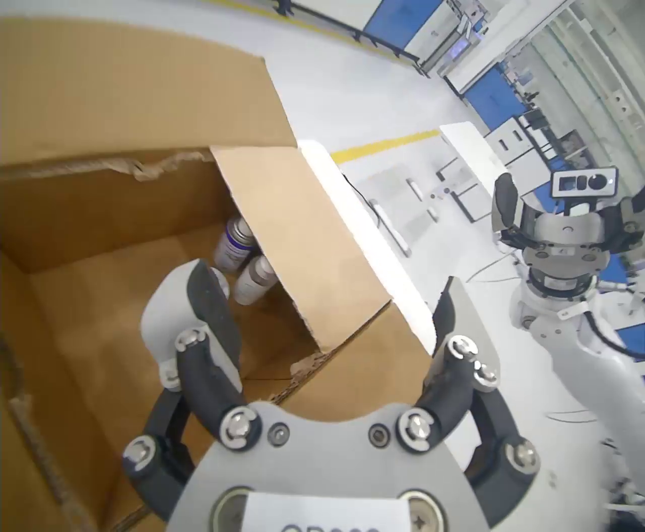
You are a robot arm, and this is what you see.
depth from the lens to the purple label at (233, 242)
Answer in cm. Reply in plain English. I'd say 28 cm.
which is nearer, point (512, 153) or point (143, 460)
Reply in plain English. The closer one is point (143, 460).
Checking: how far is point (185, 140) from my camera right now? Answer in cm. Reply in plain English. It's about 21 cm away.
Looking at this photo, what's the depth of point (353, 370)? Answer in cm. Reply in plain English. 23 cm or so.
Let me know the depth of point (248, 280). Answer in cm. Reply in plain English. Its depth is about 28 cm.
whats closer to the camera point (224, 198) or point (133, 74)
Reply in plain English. Point (133, 74) is nearer the lens.
